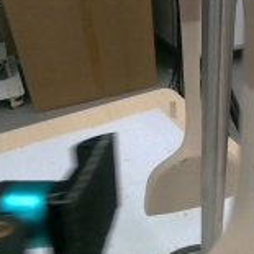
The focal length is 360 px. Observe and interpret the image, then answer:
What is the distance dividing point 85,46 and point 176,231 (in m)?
1.636

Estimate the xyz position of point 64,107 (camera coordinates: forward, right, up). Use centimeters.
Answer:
(207.9, -33.9, 10.8)

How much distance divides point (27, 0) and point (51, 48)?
0.811ft

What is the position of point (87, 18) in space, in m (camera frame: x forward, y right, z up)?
(1.880, -0.190, 0.546)

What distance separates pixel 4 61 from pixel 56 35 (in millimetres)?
512

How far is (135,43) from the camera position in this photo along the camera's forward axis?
6.601 ft

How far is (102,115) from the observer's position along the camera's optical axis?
71.7cm

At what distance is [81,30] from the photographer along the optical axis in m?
1.899

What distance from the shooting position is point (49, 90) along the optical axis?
6.612 feet

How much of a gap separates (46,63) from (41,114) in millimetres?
272

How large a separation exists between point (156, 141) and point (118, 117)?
5.29 inches

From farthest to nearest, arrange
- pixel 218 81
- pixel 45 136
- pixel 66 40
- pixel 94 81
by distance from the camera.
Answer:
pixel 94 81, pixel 66 40, pixel 45 136, pixel 218 81

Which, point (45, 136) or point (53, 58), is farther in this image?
point (53, 58)

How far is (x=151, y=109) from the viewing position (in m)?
0.725

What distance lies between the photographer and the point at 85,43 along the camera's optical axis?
6.364 feet

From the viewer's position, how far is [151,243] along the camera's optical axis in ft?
1.391

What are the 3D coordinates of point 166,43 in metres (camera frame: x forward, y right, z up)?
(2.402, 0.270, 0.558)

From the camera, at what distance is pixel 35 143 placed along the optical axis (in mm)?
644

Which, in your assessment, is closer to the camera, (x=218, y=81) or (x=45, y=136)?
(x=218, y=81)

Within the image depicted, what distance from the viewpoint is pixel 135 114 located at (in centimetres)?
68.7

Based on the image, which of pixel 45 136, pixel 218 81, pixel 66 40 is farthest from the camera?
pixel 66 40

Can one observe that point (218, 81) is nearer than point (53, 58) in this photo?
Yes

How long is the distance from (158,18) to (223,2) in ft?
7.573
